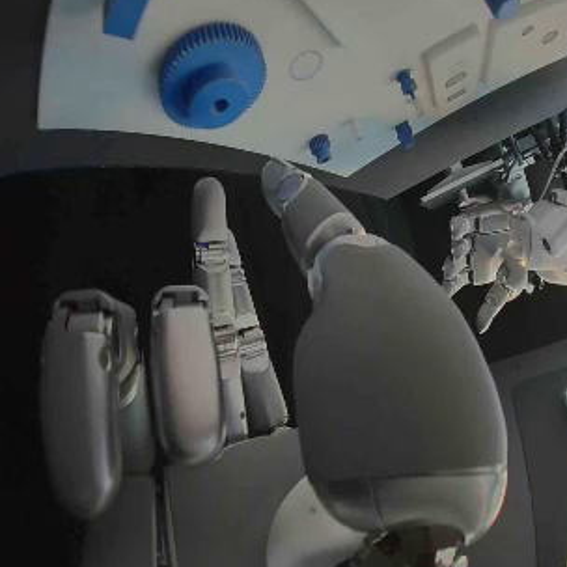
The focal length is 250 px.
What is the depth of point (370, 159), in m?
0.366
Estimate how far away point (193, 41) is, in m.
0.094
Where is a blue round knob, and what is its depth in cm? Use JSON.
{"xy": [213, 73], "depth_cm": 10.6}
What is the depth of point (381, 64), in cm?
16.6
